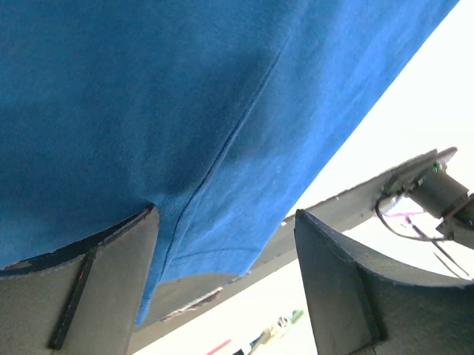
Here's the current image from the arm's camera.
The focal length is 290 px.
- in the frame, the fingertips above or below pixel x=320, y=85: below
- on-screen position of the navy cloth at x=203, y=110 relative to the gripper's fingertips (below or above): above
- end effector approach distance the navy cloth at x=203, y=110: 2.2 centimetres
